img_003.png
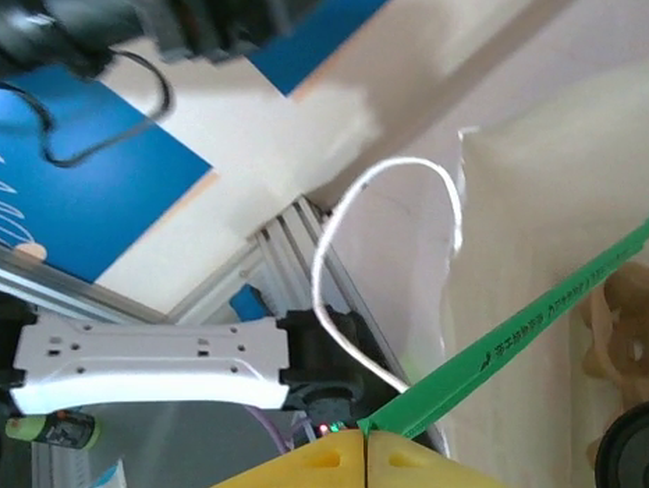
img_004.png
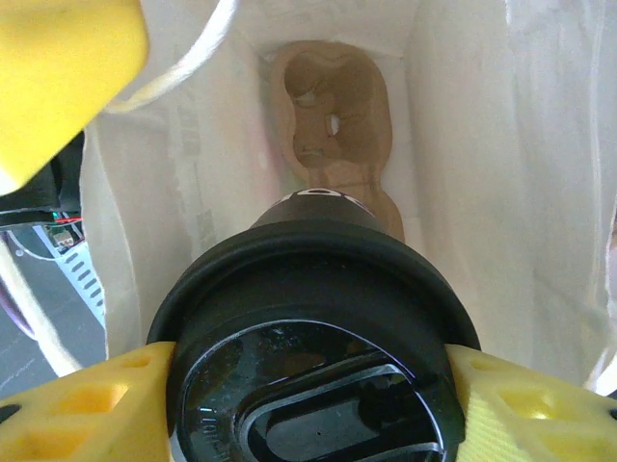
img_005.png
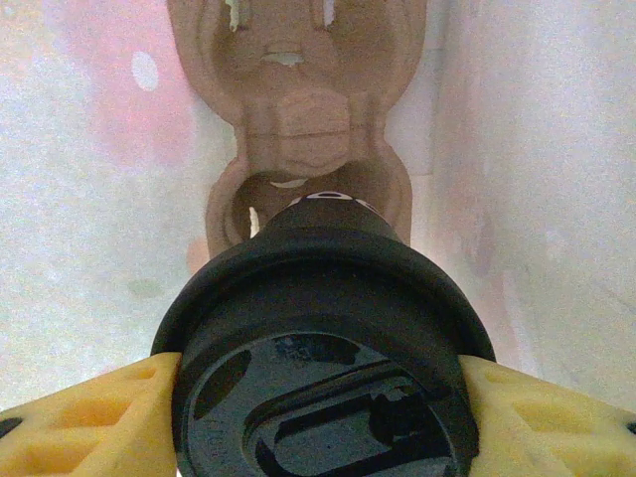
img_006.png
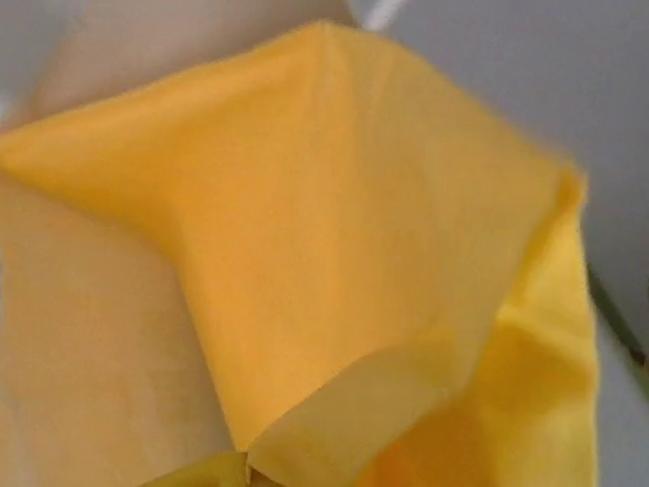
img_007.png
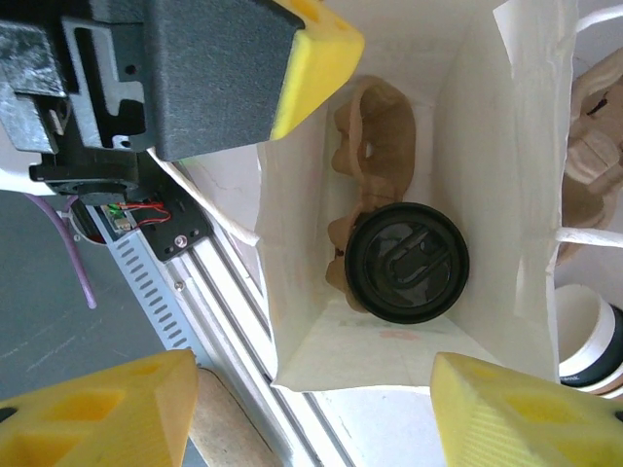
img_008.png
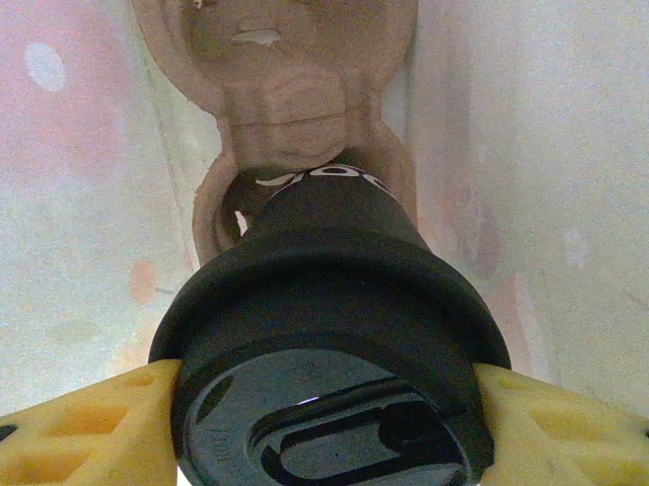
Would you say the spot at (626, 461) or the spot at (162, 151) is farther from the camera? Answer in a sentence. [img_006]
The spot at (626, 461) is the more distant one.
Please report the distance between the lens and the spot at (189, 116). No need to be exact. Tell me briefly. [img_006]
16 cm.
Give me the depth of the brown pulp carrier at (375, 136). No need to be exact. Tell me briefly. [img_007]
About 39 cm from the camera.
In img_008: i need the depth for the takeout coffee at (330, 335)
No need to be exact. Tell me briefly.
Estimated at 7 cm.
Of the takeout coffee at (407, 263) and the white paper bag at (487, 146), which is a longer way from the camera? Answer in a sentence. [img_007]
My answer is the takeout coffee.
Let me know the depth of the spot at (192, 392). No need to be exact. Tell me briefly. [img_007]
About 9 cm from the camera.
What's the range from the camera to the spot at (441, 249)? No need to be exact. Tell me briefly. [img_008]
About 22 cm.
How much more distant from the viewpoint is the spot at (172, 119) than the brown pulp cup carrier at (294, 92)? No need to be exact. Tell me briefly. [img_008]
4 cm more distance.
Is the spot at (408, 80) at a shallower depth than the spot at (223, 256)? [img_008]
No.
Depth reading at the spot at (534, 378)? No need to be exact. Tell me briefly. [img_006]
Depth: 11 cm.
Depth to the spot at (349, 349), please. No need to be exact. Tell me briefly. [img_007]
22 cm, roughly.
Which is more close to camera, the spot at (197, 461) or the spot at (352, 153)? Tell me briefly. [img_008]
Going with the spot at (197, 461).
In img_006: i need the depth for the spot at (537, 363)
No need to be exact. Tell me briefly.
Depth: 11 cm.
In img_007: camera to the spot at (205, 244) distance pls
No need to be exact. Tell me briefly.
Maybe 43 cm.
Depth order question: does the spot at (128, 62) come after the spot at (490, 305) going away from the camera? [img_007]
No.
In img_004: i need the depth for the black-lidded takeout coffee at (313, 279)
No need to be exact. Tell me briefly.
8 cm or so.
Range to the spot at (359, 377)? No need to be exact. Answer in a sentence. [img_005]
It's roughly 8 cm from the lens.
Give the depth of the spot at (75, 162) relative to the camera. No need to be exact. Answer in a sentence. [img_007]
I'd estimate 29 cm.
